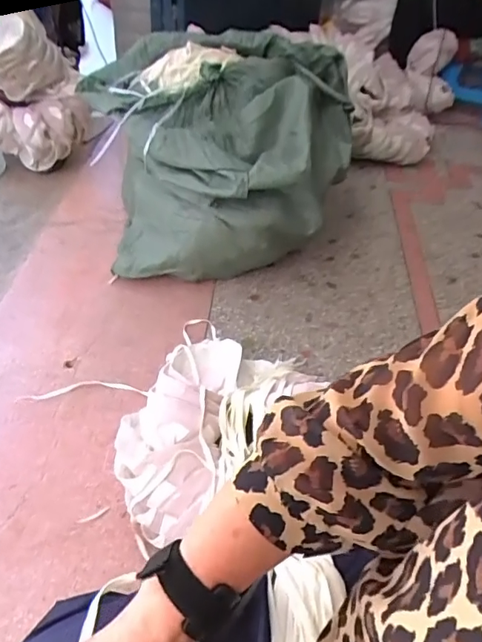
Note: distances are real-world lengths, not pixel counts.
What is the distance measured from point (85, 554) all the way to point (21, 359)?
0.473m

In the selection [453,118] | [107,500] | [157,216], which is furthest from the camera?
[453,118]

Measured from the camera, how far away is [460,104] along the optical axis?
93.07 inches

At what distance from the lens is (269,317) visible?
4.079 feet

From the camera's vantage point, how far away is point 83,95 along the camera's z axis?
1.226 m

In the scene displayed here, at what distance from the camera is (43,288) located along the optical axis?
1253 millimetres

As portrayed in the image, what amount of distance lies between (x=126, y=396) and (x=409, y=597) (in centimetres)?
85.8

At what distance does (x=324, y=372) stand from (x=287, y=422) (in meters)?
0.818

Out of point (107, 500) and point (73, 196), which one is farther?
point (73, 196)

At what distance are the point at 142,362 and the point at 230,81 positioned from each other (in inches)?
27.55

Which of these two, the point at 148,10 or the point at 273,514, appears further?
the point at 148,10

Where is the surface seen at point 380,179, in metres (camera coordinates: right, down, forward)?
(0.511, -0.519, 1.798)

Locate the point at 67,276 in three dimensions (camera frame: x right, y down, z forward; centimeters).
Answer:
(-46.5, -12.0, 130.9)

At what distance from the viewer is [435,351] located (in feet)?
0.870

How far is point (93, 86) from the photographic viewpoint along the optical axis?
1.211 meters

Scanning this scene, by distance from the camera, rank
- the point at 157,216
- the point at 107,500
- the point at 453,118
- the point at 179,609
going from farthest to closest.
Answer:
the point at 453,118 > the point at 157,216 > the point at 107,500 > the point at 179,609

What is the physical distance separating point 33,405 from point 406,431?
90.2 centimetres

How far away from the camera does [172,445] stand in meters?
0.816

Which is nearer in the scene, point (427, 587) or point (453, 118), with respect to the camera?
point (427, 587)

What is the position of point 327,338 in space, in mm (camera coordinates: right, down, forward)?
(213, 43, 1210)

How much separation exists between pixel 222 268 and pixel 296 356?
305mm

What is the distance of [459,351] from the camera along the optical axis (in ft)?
0.840

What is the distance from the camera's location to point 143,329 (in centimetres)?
118.2
